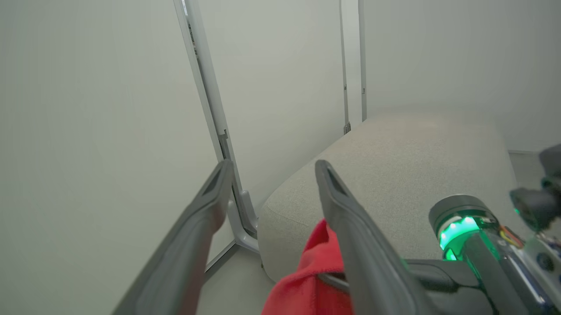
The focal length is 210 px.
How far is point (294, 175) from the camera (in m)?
0.696
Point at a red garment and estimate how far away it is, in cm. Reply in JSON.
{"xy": [300, 295], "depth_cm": 11.3}
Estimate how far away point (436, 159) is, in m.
0.580
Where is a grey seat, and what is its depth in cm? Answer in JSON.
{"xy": [415, 158], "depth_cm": 60.1}
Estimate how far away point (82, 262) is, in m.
0.465
